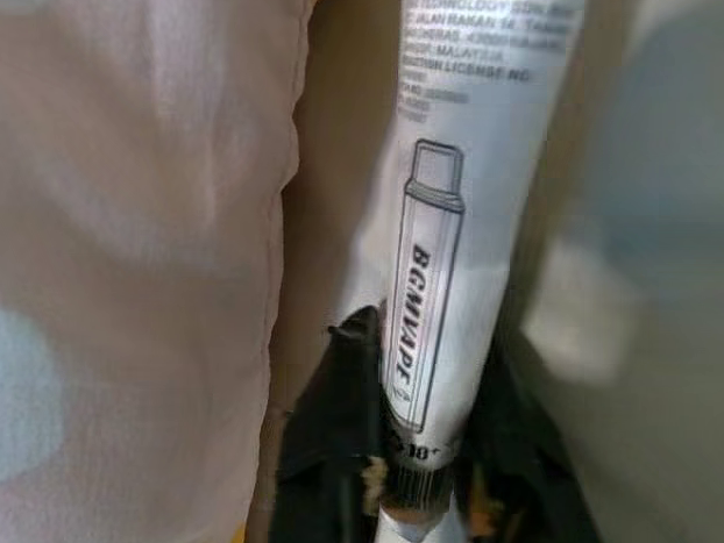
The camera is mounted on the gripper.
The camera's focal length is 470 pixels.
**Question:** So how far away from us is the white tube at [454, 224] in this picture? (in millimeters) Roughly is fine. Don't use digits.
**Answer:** Sixty-two millimetres

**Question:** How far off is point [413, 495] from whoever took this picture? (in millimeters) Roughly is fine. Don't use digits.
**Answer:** Seventy-six millimetres

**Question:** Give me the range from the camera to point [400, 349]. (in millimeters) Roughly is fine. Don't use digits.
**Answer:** Sixty-nine millimetres

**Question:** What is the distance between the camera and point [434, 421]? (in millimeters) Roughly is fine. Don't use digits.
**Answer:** Seventy millimetres

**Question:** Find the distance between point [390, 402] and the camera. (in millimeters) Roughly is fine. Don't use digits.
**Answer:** Seventy-one millimetres

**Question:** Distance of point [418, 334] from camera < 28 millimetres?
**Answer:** Nope

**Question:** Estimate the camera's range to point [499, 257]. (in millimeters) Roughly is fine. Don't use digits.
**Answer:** Sixty-three millimetres

